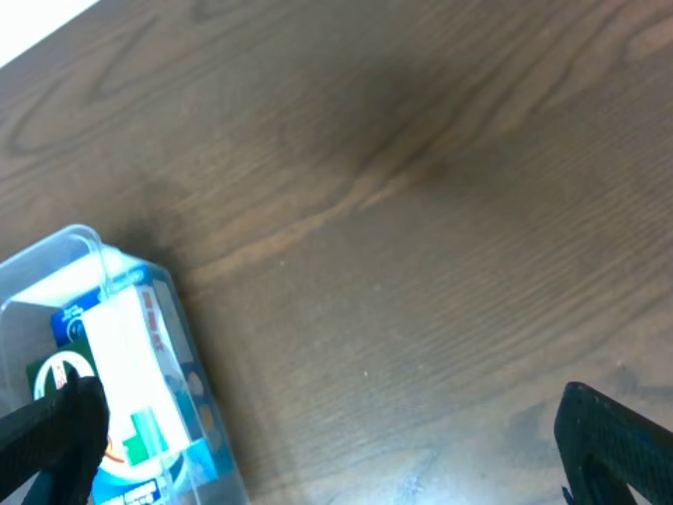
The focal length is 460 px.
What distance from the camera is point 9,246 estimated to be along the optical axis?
44.1cm

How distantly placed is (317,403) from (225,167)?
213 mm

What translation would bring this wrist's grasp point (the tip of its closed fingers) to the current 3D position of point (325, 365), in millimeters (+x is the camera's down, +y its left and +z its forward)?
(51, 7, 249)

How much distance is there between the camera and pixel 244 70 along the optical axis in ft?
1.351

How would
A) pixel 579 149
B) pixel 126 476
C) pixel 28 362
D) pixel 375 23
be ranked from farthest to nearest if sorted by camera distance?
pixel 375 23 → pixel 28 362 → pixel 579 149 → pixel 126 476

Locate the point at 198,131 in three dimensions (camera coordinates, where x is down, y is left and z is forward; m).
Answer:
(-0.111, 0.126, 0.412)

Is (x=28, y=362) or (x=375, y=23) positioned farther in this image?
(x=375, y=23)

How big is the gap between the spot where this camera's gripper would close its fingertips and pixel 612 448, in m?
0.051

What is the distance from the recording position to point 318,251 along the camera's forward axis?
36.2 centimetres

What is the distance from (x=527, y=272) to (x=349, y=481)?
195 mm

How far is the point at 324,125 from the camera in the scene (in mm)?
381

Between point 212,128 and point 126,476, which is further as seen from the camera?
point 212,128

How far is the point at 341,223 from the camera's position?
36.2cm

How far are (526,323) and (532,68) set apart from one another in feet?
0.635

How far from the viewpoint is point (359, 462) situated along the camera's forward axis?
32.6 centimetres

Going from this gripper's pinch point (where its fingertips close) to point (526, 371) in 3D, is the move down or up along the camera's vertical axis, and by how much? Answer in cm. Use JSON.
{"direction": "down", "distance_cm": 4.6}

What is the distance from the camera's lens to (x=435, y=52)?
0.369 metres

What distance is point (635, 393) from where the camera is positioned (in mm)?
292

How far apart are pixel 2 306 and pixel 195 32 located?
295 mm

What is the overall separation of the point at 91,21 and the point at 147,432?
42.2cm

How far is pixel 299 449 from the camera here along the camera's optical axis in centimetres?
33.7

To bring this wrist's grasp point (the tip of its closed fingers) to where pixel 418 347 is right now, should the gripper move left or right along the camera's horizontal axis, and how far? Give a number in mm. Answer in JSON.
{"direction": "right", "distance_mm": 61}

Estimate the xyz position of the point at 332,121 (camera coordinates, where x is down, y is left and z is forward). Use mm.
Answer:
(-110, 3, 380)

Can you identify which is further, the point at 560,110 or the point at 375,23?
the point at 375,23

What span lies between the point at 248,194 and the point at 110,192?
14.3 centimetres

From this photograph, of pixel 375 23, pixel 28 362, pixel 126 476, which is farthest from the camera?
pixel 375 23

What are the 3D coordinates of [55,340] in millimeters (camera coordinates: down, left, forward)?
(71, 230, 366)
